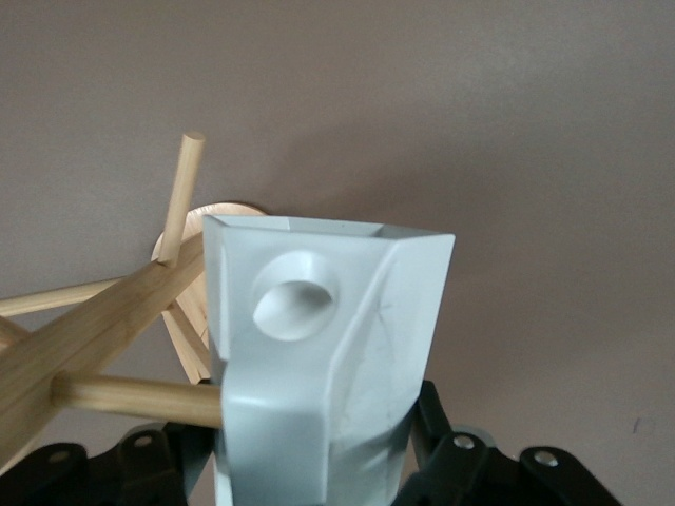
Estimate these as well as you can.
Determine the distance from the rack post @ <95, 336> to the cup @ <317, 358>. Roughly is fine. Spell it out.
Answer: nine centimetres
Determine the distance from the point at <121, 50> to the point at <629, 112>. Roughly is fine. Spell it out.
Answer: forty-five centimetres
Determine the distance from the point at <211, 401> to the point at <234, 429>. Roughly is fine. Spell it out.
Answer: one centimetre
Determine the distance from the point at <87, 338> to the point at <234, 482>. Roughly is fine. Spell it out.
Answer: seven centimetres
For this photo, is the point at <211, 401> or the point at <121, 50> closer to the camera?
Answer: the point at <211, 401>
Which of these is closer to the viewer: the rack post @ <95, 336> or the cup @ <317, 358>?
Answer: the cup
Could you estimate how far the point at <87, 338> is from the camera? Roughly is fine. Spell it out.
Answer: fourteen centimetres
